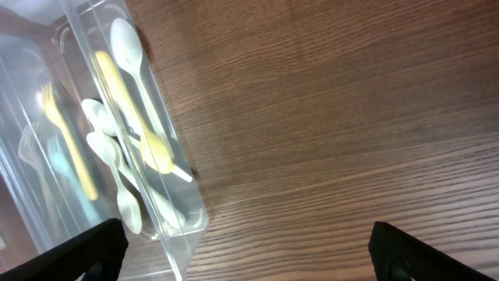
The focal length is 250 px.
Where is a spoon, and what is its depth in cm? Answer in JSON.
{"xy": [129, 207], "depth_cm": 31.3}
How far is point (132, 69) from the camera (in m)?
0.280
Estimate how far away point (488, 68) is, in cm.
22.2
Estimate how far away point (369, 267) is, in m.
0.277
